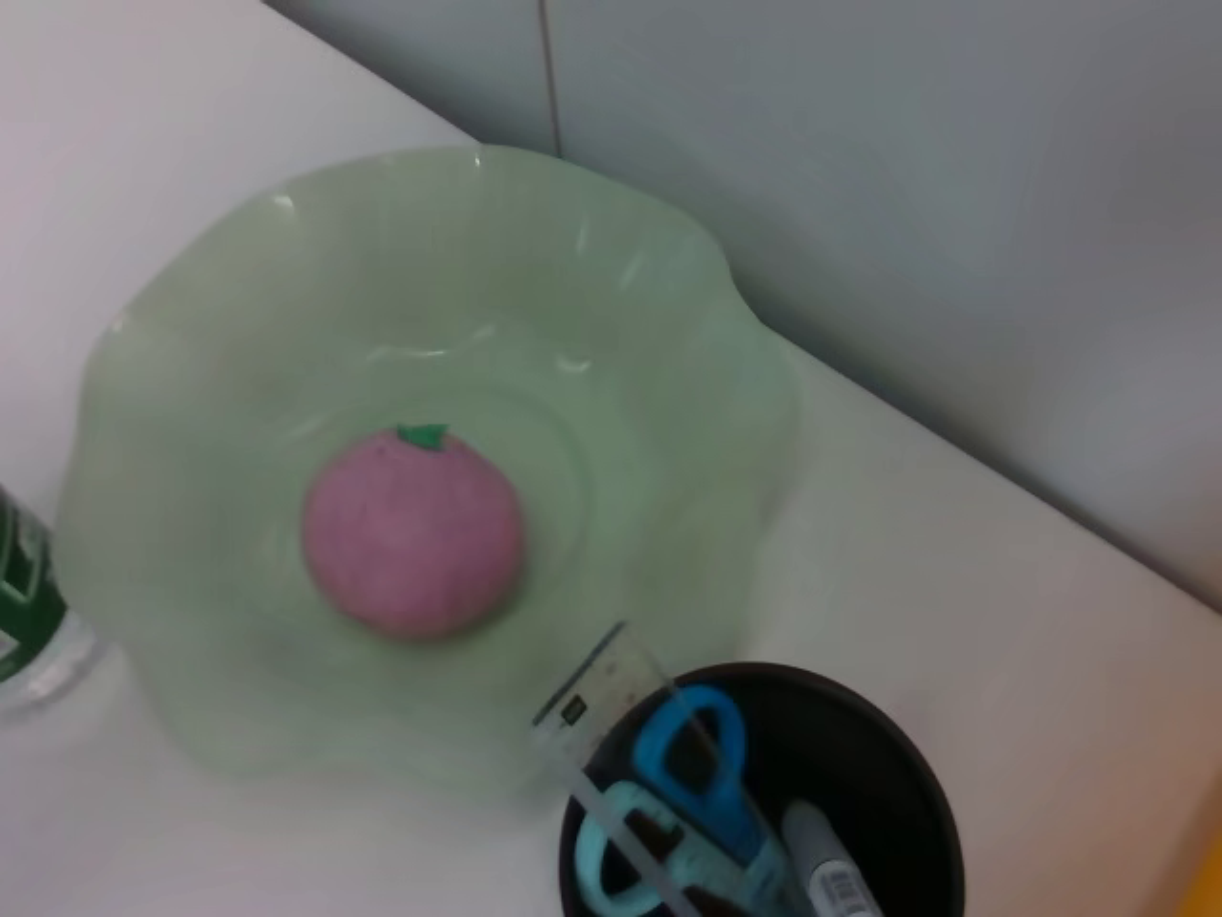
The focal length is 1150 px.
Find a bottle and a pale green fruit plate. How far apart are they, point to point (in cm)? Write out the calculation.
Bottle: at (48, 648), depth: about 34.5 cm
Pale green fruit plate: at (499, 295), depth: about 40.9 cm
Difference in the image plane: about 17.0 cm
Depth difference = 40.9 - 34.5 = 6.4 cm
Total distance = sqrt(difference in the image plane^2 + depth difference^2) = sqrt(17.0^2 + 6.4^2) = 18.2 cm
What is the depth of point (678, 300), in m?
0.375
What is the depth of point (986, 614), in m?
0.371
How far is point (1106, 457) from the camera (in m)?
0.365
